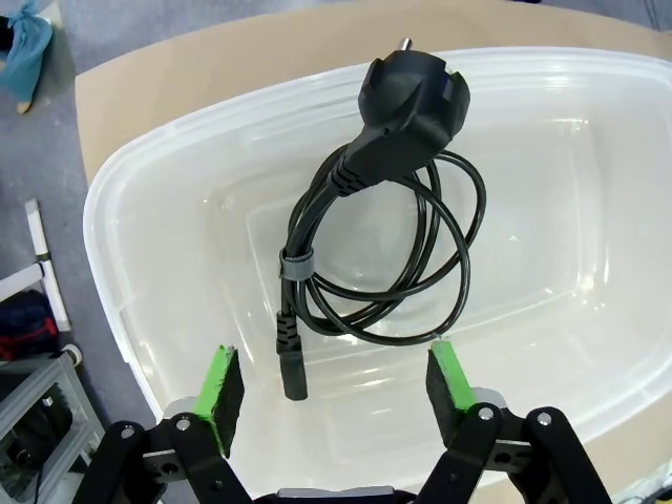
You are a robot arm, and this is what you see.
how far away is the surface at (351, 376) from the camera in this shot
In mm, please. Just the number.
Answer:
269
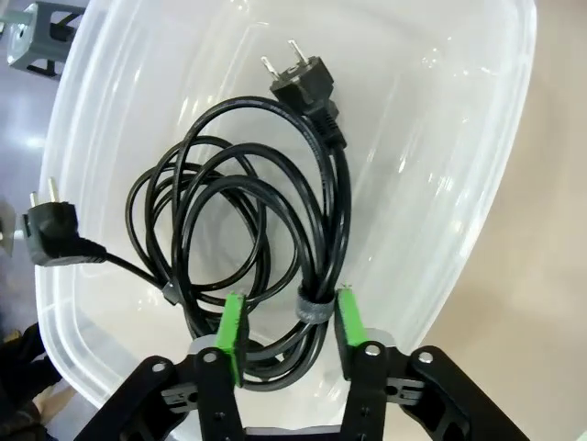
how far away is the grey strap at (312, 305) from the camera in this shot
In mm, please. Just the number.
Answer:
152
